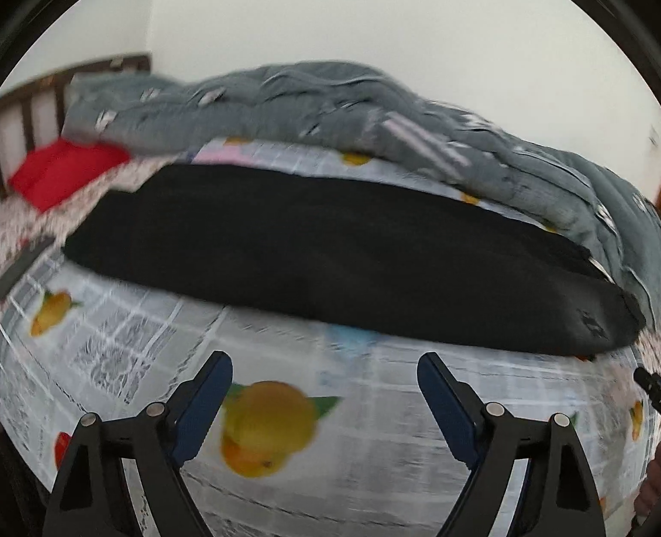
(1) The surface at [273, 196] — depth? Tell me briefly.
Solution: 13.6 inches or so.
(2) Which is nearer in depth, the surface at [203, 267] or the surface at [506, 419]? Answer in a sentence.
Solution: That would be the surface at [506, 419].
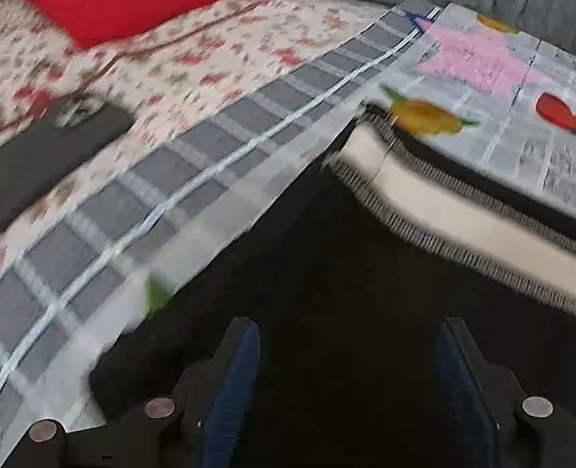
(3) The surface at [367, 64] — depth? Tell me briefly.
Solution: 13.4 inches or so.
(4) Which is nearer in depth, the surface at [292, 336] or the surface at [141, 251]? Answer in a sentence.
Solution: That would be the surface at [292, 336].
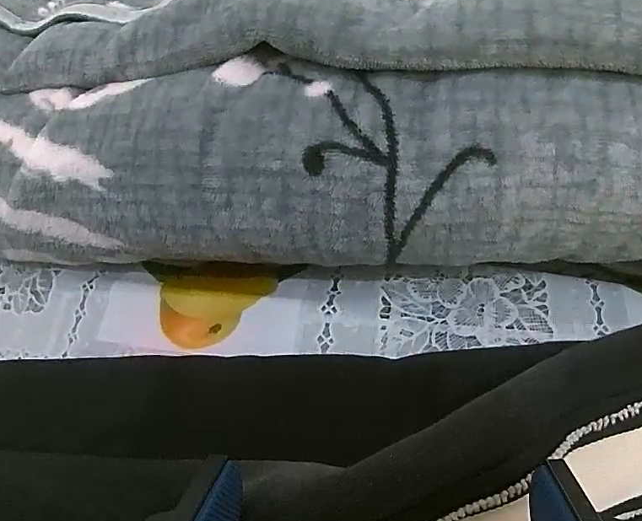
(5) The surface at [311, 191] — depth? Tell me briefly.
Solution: 7.6 inches or so.
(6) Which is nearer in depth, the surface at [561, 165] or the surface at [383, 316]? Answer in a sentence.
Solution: That would be the surface at [561, 165].
